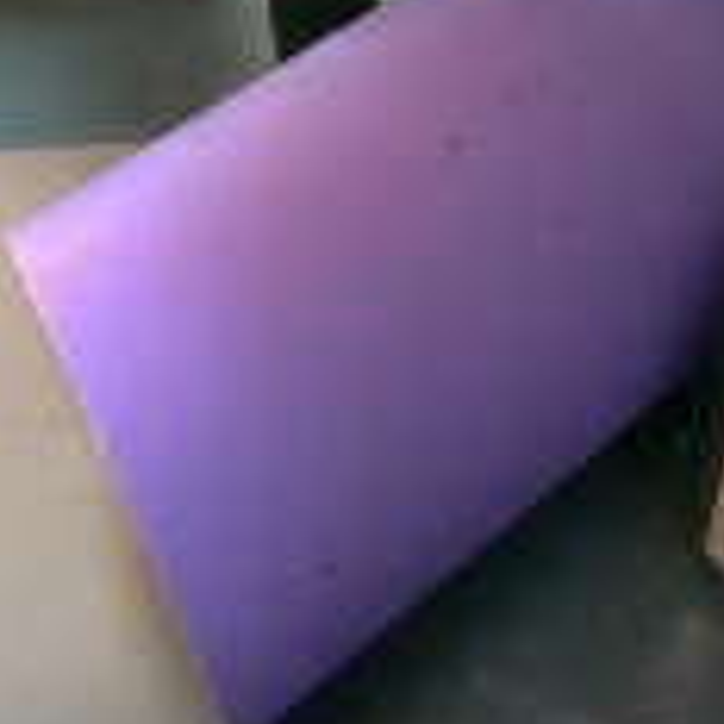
(1) Report the point-to-point distance between pixel (146, 209) and pixel (446, 190). Give it in millimetres. Just the number.
Solution: 33
(2) How long would a straight line from pixel (496, 115) to pixel (234, 177) be, in millimetres? Just the number.
Solution: 29
(3) What depth would a depth sensor at the camera report for pixel (446, 190), in millimetres? Just the number.
Solution: 103
(4) What's the z-distance of pixel (234, 177) from the camera, in millimetres? Just the number.
Solution: 112
(5) distance camera pixel (146, 209)
Give it in millimetres. Just the number.
Solution: 111
